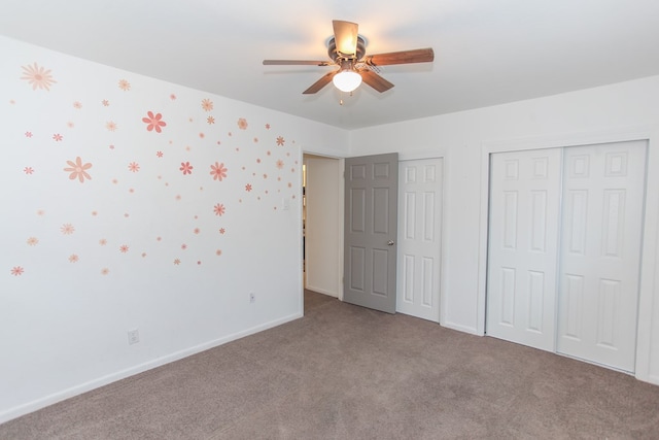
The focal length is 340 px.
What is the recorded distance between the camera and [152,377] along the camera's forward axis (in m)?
2.69

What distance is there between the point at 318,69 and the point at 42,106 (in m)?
1.87

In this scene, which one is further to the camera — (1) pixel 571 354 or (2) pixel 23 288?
(1) pixel 571 354

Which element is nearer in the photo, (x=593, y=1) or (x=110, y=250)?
(x=593, y=1)

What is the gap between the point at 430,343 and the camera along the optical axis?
11.0ft

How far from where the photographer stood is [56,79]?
2.30 m

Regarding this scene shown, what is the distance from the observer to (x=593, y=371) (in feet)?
9.30

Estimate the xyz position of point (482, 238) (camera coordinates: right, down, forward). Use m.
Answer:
(1.58, 0.19, 3.52)

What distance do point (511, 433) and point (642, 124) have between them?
2.52 metres

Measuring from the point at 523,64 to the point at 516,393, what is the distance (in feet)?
7.77

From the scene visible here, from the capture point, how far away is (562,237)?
3127mm

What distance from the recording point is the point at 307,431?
2.10 meters

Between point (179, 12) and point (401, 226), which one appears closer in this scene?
point (179, 12)

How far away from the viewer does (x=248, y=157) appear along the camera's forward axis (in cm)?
346

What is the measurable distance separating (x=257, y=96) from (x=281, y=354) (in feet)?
7.84

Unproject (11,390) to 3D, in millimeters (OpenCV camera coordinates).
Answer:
(-2036, 1089, 2186)

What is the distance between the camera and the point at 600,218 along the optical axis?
9.59 feet

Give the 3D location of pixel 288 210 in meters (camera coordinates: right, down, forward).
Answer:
(-0.46, -0.11, 3.88)

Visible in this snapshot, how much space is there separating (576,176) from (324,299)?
3.23 m

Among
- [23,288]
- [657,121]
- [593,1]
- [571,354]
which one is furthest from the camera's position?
[571,354]

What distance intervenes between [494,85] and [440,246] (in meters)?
1.78

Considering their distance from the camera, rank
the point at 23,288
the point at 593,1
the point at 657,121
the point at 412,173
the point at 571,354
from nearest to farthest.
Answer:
the point at 593,1 → the point at 23,288 → the point at 657,121 → the point at 571,354 → the point at 412,173

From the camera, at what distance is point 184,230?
9.81 feet
